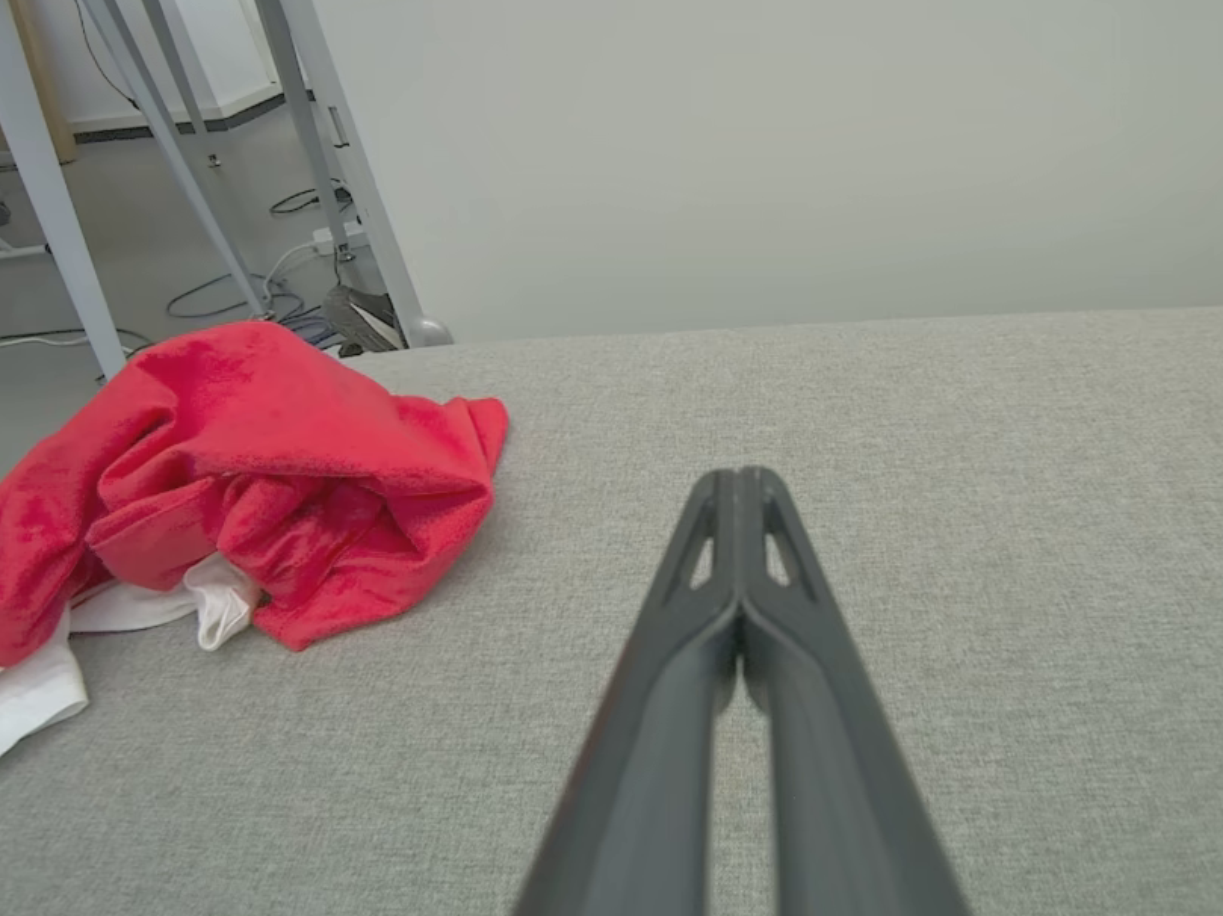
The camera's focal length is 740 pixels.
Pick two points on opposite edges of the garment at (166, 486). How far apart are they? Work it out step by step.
Actual size ≈ 11.2 cm
Opposite edges: (123, 371), (224, 637)
Size in the image = √((224 - 123)² + (637 - 371)²) = 285 px
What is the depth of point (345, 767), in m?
0.245
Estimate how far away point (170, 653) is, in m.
0.291
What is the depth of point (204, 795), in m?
0.242
